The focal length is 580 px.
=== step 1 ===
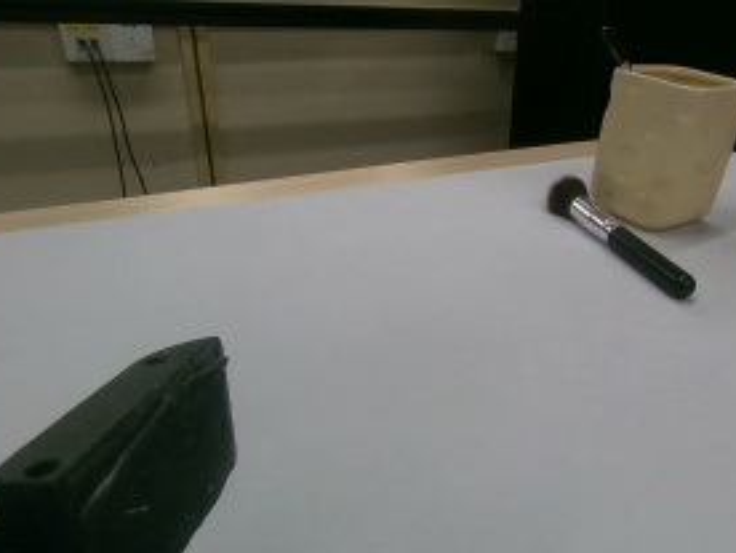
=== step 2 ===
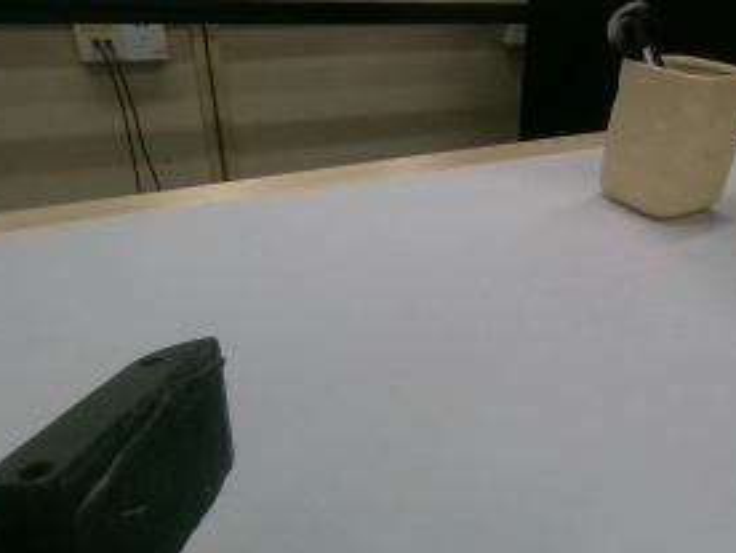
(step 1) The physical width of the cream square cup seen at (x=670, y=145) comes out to 0.10m.
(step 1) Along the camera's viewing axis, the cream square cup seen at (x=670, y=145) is 0.41m out.
